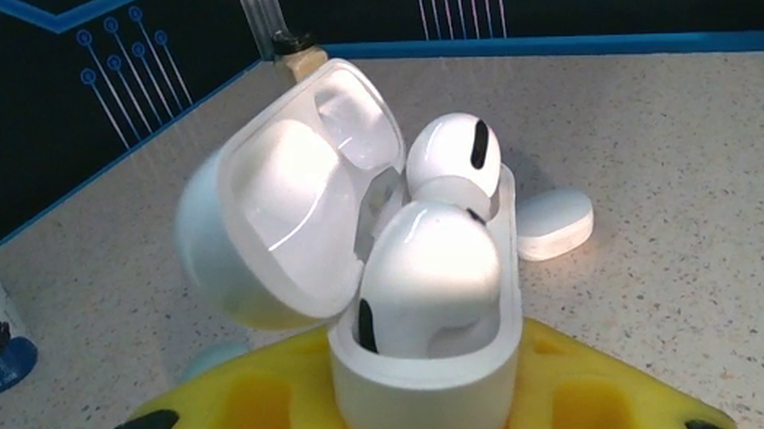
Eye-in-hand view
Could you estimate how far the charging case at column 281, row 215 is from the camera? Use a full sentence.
The charging case at column 281, row 215 has a depth from the camera of 6 centimeters.

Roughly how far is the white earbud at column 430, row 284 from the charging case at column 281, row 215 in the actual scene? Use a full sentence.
A straight line from the white earbud at column 430, row 284 to the charging case at column 281, row 215 would be 2 centimeters long.

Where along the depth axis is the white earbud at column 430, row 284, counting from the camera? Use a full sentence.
The white earbud at column 430, row 284 lies at roughly 6 centimeters from the camera.

